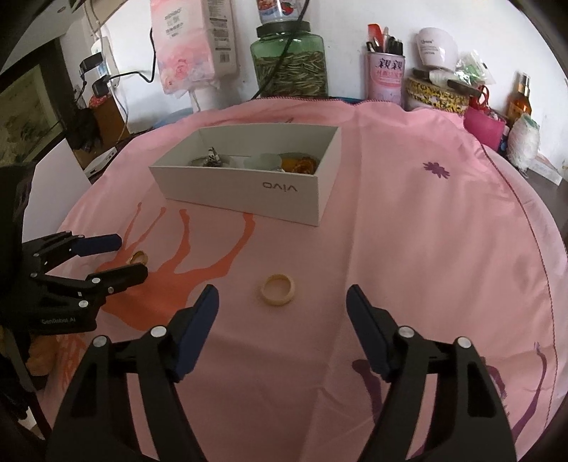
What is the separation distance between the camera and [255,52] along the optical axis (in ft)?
0.839

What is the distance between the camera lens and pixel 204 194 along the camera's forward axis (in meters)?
0.193

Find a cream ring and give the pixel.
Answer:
(277,290)

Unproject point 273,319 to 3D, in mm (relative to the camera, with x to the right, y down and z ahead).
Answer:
(-5, 52, 125)

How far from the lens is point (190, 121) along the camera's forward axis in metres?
0.338

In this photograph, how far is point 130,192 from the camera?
0.265 meters

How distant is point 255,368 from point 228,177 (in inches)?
5.39

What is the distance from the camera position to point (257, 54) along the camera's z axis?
0.255 m

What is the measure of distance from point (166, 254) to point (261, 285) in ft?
0.315

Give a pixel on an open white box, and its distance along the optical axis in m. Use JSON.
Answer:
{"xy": [241, 188], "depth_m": 0.169}

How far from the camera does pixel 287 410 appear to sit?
8.7 centimetres

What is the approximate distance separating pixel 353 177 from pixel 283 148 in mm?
83

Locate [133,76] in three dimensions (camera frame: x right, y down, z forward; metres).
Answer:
(-0.416, -0.439, 0.382)

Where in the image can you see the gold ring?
(138, 256)

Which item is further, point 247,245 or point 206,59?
point 206,59

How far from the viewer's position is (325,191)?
0.167 m

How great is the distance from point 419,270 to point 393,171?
11.8 centimetres

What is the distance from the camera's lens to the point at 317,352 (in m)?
0.108

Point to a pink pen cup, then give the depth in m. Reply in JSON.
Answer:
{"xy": [385, 76], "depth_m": 0.235}

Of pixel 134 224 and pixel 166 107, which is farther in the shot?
pixel 166 107
